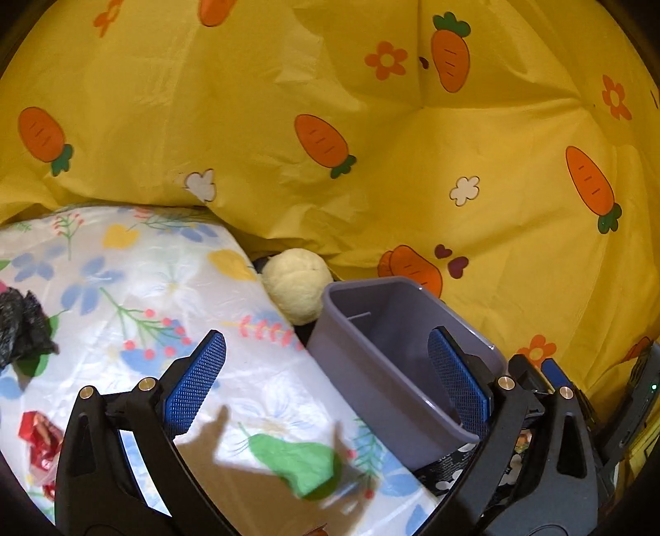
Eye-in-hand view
The point at (454, 190) is at a depth of forty-three centimetres.
The point at (167, 358) is at a depth of nineteen centimetres.
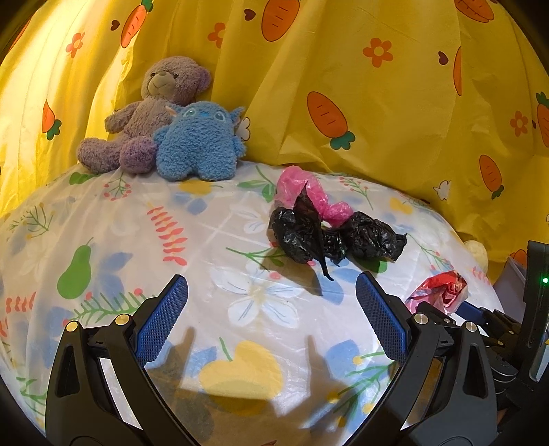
The point at (173, 249) is at a depth of twenty-three centimetres.
The point at (352, 341) is at a depth of sixteen centimetres.
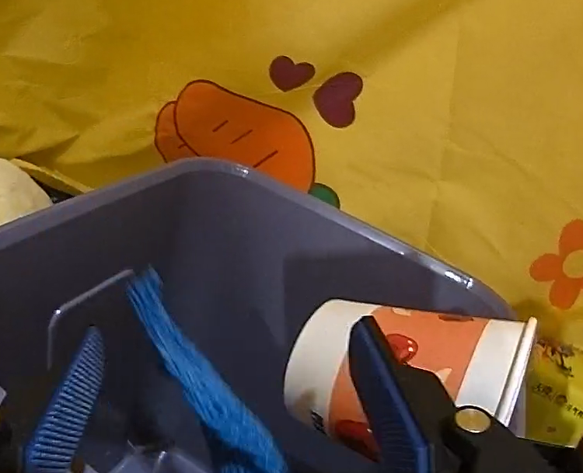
The point at (219, 307) is at a depth of thirty-five centimetres.
The point at (41, 214) is at a depth of nineteen centimetres.
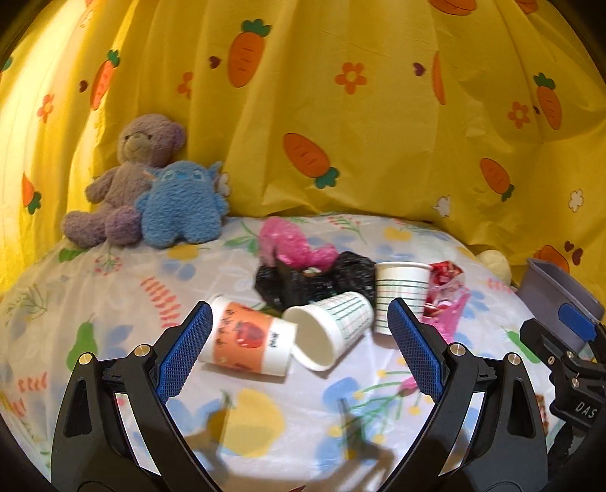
The point at (275, 345) is at a depth of seventeen centimetres.
The point at (418, 371) is at a depth of seven centimetres.
